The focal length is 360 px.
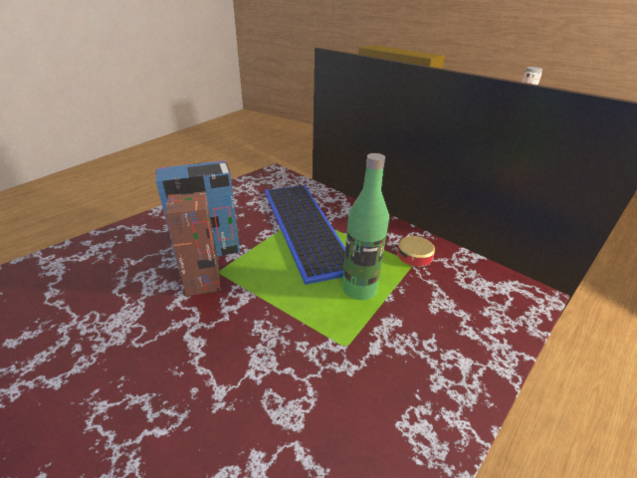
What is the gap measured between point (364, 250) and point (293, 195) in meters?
0.459

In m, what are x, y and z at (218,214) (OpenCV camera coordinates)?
(-0.221, -0.054, 0.796)

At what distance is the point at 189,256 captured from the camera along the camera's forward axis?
695 mm

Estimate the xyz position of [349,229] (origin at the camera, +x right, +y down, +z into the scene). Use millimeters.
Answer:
(59, -18, 677)

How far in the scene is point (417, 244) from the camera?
86.0cm

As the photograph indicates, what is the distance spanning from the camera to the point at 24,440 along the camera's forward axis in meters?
0.509

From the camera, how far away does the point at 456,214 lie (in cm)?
112.0

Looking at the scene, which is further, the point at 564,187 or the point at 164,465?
the point at 564,187

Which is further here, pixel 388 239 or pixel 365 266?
pixel 388 239

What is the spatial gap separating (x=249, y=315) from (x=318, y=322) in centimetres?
13.7

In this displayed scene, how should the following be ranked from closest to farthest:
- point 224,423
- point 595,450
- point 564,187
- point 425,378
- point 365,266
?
point 224,423 → point 425,378 → point 365,266 → point 564,187 → point 595,450

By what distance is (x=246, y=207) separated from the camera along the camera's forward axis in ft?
3.432

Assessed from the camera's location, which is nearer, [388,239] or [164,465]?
[164,465]

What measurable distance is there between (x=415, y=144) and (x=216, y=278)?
29.04 inches

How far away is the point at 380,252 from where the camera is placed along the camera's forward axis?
0.694 metres

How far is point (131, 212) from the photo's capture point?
238.4 cm

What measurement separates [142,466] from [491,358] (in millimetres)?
576

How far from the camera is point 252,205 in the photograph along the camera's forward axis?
1056mm

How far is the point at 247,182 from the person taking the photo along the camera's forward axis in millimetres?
1175

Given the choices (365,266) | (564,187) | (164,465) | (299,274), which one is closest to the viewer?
(164,465)

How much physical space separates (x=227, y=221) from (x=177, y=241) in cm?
16.1

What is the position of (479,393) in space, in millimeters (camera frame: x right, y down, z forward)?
(262, 252, 586)

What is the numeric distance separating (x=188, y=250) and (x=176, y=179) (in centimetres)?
14.9
